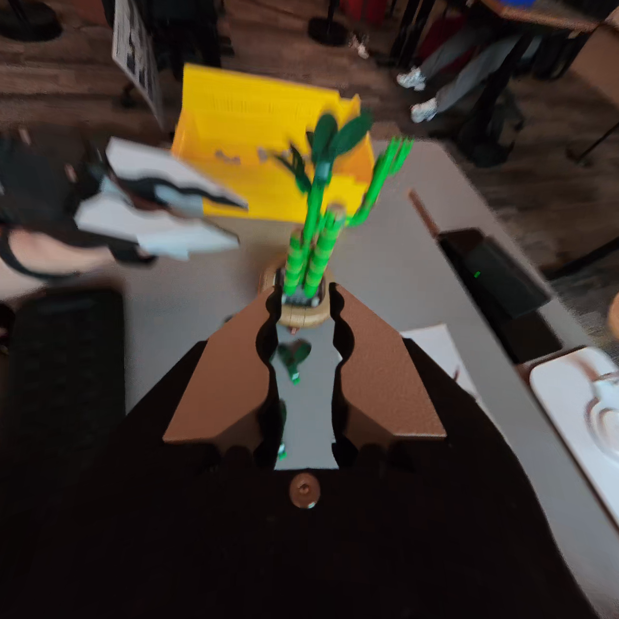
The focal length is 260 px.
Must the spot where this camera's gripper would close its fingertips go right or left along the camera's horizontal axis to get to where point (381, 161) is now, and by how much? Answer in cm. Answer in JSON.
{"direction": "right", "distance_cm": 4.7}

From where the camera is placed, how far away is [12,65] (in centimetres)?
150.3

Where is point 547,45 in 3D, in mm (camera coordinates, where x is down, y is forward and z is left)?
(-1779, 1753, -1605)

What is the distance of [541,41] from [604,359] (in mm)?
2544

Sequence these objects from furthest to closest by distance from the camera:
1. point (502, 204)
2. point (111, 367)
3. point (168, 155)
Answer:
1. point (502, 204)
2. point (111, 367)
3. point (168, 155)

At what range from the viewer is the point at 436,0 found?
3014mm

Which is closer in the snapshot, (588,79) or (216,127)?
(216,127)

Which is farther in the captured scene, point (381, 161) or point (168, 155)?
point (168, 155)

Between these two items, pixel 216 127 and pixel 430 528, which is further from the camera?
pixel 216 127

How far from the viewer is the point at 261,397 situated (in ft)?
0.24

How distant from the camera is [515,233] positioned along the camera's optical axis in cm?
166.1

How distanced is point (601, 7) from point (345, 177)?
259.8 cm

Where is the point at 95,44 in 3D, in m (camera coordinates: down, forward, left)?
(-1.782, 1.743, 1.434)

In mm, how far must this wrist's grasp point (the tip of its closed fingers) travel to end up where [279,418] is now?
189

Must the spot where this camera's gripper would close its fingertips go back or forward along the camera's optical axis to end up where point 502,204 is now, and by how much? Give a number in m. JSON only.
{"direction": "forward", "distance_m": 1.621}

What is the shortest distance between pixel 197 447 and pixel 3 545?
0.30m

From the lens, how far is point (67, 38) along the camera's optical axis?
67.43 inches

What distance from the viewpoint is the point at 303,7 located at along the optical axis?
2653 millimetres

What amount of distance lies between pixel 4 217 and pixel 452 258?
1.801 ft

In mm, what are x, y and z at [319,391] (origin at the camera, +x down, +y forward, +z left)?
(100, 319, -13)

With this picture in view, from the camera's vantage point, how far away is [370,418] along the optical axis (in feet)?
0.22

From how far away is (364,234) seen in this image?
44.9 centimetres

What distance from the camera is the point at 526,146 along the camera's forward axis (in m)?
2.20

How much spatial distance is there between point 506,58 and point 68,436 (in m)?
2.65

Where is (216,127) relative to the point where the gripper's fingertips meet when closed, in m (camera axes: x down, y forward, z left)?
(-0.314, 0.314, 0.166)

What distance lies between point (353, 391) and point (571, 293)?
209.0cm

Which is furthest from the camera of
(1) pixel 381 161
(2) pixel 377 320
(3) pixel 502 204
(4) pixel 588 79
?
(4) pixel 588 79
